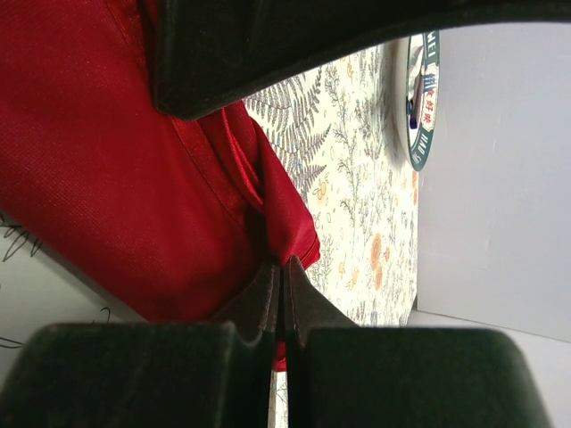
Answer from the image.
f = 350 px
**Give me the depth of the point at x=549, y=160. Measure in centimetres. Digits only.**
47.1

**Can you see whether the point at x=516, y=97 or the point at x=210, y=59 is farther from the camera?**
point at x=516, y=97

**Estimate, in the real 3D scene, the distance from the point at x=510, y=30 to the point at x=516, y=97. Measure in centimetres. Digits only.**
8.2

